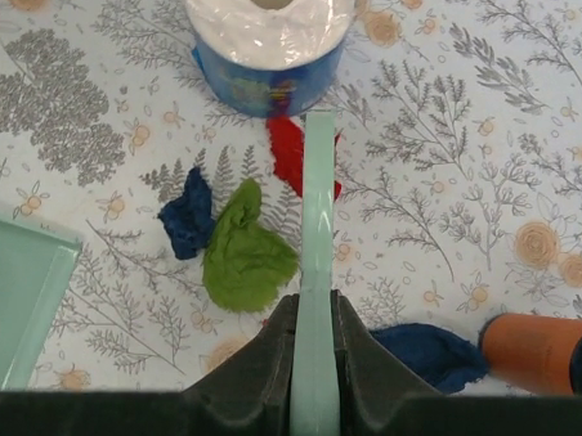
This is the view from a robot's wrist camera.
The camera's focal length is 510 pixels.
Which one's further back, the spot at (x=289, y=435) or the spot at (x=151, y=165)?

The spot at (x=151, y=165).

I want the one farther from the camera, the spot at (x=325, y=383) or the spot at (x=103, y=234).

The spot at (x=103, y=234).

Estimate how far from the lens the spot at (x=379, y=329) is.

Roughly 15.4 inches.

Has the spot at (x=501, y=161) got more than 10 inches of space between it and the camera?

Yes.

